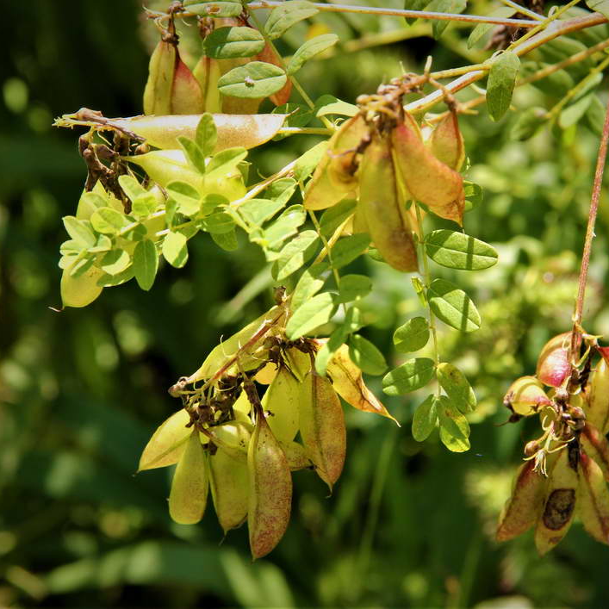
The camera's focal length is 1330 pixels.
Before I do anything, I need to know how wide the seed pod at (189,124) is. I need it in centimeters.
0.6 centimeters
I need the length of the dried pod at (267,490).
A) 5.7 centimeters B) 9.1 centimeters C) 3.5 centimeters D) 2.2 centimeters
D)
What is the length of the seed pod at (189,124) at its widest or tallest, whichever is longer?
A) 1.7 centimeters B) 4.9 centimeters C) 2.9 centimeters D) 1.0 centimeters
C)
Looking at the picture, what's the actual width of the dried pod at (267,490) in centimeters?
0.6 centimeters
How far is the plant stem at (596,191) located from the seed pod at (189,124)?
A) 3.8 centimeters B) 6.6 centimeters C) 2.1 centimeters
B)
